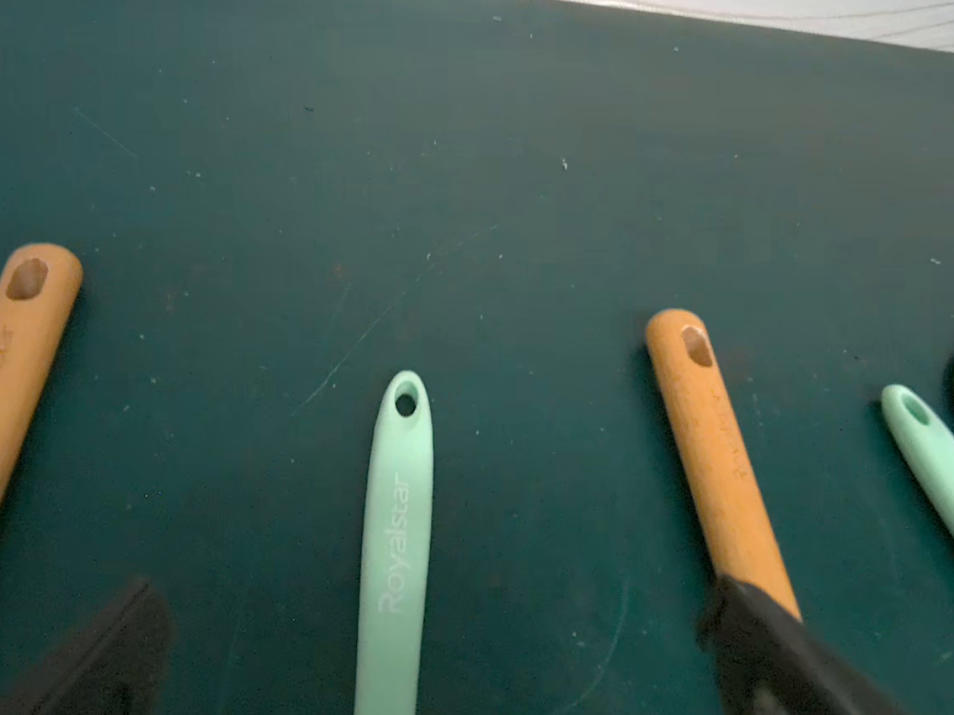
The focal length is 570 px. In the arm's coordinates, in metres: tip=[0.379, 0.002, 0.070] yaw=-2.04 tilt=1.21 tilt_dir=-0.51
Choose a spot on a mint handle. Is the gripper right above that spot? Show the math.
Mint handle: pixel (396, 549)
Going straight down, the gripper lands at: (409, 683)
Offset right in the image ≈ -0.006 m
Offset up in the image ≈ 0.029 m
Image right, in the arm's axes = (cos(yaw), sin(yaw)) = (cos(-2.04), sin(-2.04)) = (-0.452, -0.892)
Image up, in the arm's axes = (-sin(yaw), cos(yaw)) = (0.892, -0.452)
Move = offset right · image right + offset up · image up = -0.006 · (-0.452, -0.892) + 0.029 · (0.892, -0.452) = (0.029, -0.008) m
Target = tip + move = (0.379, 0.002) + (0.029, -0.008) = (0.408, -0.006) m
Length of the move = √(0.029² + (-0.008)²) = 0.030 m
Lined up (within 0.02 m)? 0.030 ≥ 0.02, so no
